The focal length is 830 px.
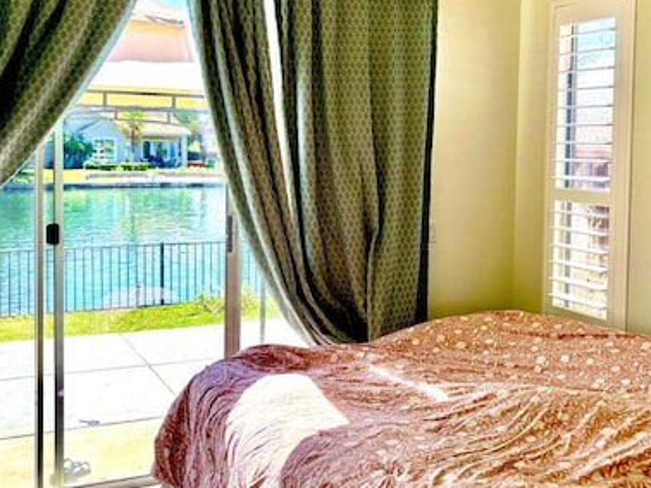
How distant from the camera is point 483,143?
386cm

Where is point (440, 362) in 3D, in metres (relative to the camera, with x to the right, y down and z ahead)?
(0.42, 0.43, 3.03)

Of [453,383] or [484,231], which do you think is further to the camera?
[484,231]

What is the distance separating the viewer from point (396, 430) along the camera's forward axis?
232 centimetres

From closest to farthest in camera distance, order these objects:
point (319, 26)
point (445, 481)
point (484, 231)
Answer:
point (445, 481) → point (319, 26) → point (484, 231)

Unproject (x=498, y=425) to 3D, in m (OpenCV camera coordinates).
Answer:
(0.50, 0.52, 2.39)

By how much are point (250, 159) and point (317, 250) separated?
0.48 metres

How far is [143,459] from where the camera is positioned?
11.6ft

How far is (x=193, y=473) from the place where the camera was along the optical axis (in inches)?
110

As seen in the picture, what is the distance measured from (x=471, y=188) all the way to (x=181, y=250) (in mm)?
1367

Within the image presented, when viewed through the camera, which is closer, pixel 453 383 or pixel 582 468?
pixel 582 468

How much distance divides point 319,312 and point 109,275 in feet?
2.80

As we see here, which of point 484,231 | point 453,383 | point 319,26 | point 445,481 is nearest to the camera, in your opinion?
point 445,481

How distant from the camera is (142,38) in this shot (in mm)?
3262

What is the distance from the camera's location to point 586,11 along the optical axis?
137 inches

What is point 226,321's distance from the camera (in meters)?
3.53

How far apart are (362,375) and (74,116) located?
1468mm

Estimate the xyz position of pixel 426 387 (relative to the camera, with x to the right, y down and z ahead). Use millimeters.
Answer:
(332, 466, 2737)

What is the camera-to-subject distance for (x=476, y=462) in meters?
2.09

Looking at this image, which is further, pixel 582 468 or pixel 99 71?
pixel 99 71

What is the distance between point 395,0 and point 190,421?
1872 millimetres

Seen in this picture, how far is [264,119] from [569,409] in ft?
5.25

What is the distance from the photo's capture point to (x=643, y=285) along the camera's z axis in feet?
10.9
